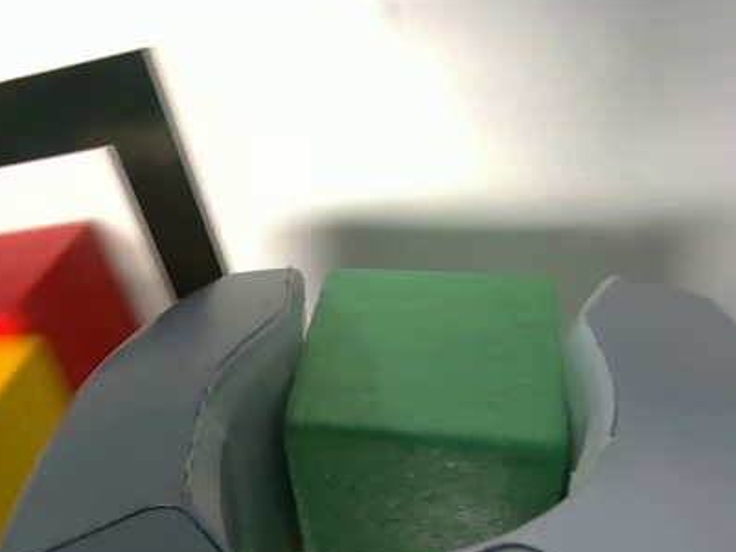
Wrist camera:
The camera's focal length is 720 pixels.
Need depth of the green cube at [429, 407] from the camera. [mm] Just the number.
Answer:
105
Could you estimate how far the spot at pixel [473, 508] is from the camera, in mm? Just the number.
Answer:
106
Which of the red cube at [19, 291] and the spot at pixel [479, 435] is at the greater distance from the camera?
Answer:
red cube at [19, 291]
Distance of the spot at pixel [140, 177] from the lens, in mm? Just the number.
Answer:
162
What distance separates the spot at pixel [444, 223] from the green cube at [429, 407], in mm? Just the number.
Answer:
63
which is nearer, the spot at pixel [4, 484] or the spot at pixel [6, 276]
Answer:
spot at pixel [4, 484]
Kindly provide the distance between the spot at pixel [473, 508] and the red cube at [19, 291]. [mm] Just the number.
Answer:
101
